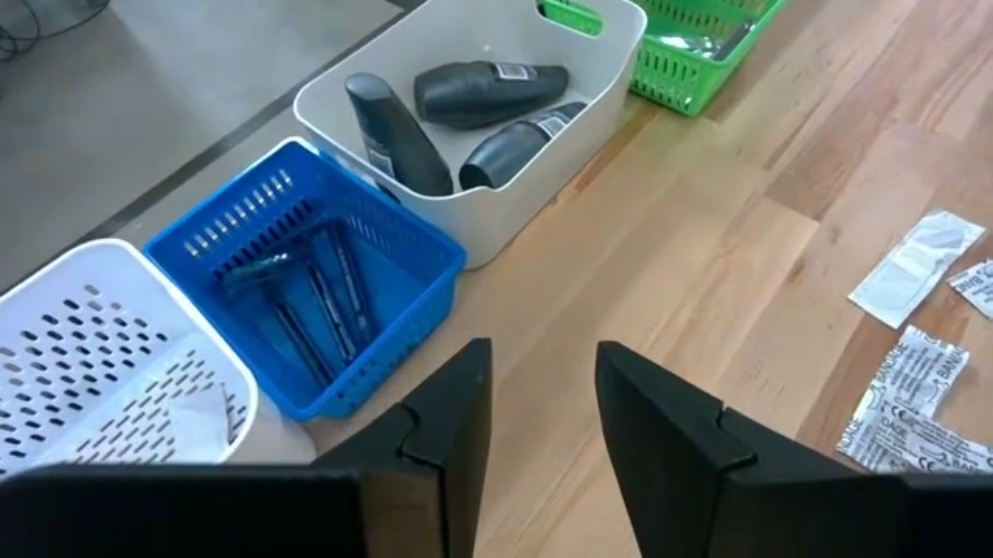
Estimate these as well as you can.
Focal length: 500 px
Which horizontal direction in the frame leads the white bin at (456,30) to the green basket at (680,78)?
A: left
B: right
B
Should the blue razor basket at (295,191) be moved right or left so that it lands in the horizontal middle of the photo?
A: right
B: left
A
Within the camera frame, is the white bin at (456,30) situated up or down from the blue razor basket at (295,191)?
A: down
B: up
B
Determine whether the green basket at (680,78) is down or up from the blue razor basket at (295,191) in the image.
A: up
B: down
A
